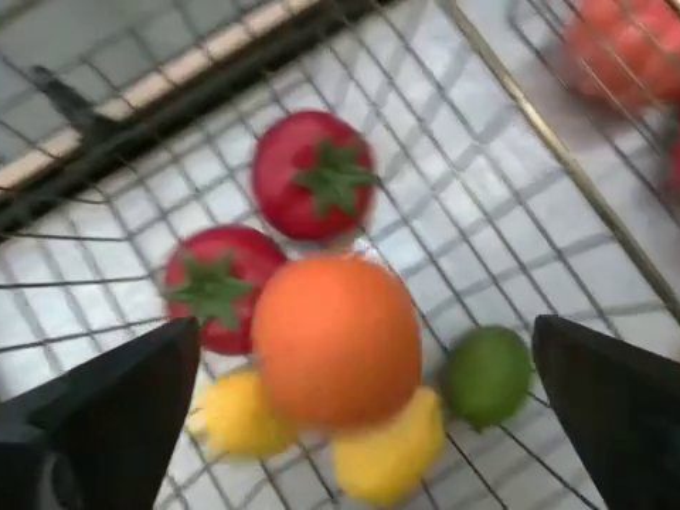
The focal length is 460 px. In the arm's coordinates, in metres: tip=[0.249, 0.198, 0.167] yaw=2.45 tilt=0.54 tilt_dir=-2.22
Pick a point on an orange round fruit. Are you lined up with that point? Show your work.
Orange round fruit: pixel (335, 340)
Going straight down, the gripper lands at: (356, 342)
Gap right in the image ≈ -0.008 m
Gap up in the image ≈ 0.001 m
Image right, in the arm's axes = (cos(yaw), sin(yaw)) = (cos(2.45), sin(2.45)) = (-0.770, 0.638)
Image up, in the arm's axes = (-sin(yaw), cos(yaw)) = (-0.638, -0.770)
Move = gap right * image right + gap up * image up = -0.008 * (-0.770, 0.638) + 0.001 * (-0.638, -0.770) = (0.006, -0.006) m
New position = tip + move = (0.249, 0.198) + (0.006, -0.006) = (0.255, 0.192) m
Length of the move = sqrt(0.006^2 + (-0.006)^2) = 0.008 m
Lined up (within 0.02 m)? 0.008 < 0.02, so yes
